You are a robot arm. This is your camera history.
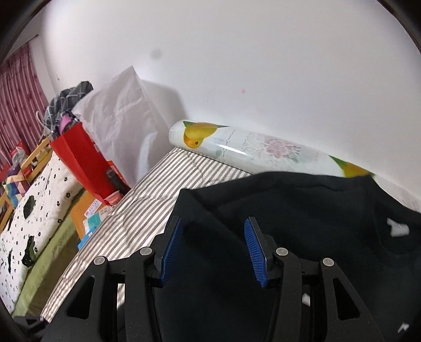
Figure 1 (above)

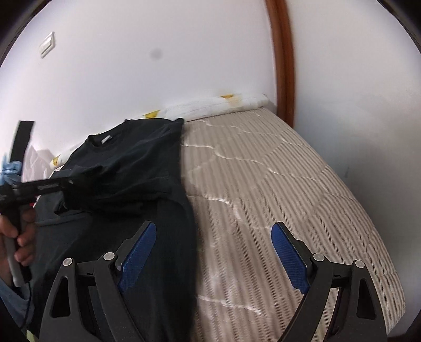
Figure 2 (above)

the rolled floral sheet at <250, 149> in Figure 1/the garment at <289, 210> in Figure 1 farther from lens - The rolled floral sheet
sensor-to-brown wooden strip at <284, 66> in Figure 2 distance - 40.3 centimeters
